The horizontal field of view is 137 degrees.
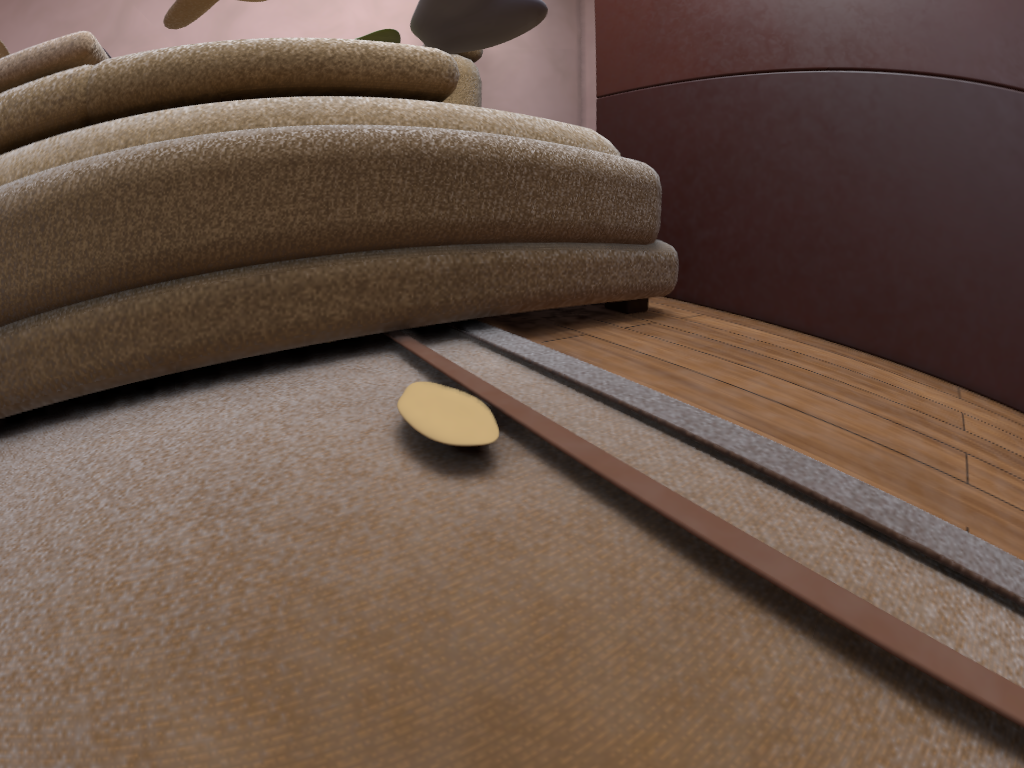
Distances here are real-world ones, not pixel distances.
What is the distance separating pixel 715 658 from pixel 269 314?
0.691 meters

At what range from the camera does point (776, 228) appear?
107.1 centimetres

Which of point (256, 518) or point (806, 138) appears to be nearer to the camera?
point (256, 518)

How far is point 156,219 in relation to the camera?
17.24 inches

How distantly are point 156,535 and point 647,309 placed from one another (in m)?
1.247

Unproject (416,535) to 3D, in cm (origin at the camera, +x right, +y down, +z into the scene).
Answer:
(-7.3, 11.7, 31.0)

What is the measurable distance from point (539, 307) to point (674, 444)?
542 millimetres

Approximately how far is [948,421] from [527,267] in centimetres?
92.2

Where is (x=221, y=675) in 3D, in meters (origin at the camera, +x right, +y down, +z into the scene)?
(-0.170, 0.171, 0.169)

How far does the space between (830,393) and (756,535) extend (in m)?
0.533

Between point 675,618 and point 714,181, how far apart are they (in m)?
1.393

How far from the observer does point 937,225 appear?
65.1 centimetres

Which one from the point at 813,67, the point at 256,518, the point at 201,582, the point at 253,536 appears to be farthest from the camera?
the point at 813,67

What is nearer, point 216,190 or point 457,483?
point 457,483

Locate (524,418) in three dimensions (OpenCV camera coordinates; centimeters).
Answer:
(1.3, 3.6, 44.6)

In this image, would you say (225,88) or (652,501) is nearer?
(652,501)

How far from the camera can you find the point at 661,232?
4.726 feet

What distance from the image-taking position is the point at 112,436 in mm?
408

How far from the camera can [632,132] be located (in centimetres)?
141.5

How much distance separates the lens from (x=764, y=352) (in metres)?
0.875

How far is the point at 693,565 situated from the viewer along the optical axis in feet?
0.902

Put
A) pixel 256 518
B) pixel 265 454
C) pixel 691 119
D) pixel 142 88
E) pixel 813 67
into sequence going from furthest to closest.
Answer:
pixel 691 119 → pixel 813 67 → pixel 142 88 → pixel 265 454 → pixel 256 518

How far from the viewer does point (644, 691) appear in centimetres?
18.4
